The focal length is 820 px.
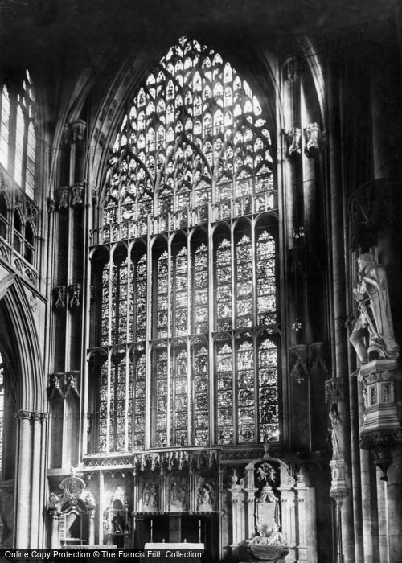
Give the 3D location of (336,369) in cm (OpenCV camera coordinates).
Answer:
(304, 198, 1847)

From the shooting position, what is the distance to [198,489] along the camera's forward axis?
22141mm

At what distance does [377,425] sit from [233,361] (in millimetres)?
12237

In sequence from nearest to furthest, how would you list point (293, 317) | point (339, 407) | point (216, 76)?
point (339, 407), point (293, 317), point (216, 76)

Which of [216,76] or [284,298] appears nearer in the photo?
[284,298]

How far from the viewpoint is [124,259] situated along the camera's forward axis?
2603cm

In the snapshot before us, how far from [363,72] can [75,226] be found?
550 inches

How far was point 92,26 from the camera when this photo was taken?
26.8 meters

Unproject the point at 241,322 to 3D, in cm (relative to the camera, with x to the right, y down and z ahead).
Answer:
(117, 119, 2369)

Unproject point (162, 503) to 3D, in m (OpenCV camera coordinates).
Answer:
(-1.06, 6.06, 22.41)

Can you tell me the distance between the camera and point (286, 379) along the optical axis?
21906mm

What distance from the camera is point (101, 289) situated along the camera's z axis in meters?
26.1

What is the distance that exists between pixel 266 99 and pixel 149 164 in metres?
4.45

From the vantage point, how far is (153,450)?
2305 centimetres

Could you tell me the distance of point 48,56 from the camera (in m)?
27.4

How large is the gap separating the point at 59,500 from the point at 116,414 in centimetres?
298

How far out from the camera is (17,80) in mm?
26641

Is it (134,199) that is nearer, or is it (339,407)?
(339,407)

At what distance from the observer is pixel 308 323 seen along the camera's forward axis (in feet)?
71.5

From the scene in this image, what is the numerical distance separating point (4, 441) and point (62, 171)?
8.93 m

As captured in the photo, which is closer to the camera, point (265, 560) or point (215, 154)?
point (265, 560)

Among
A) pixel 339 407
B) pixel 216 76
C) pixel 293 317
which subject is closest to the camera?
pixel 339 407

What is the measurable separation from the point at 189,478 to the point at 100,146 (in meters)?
11.5
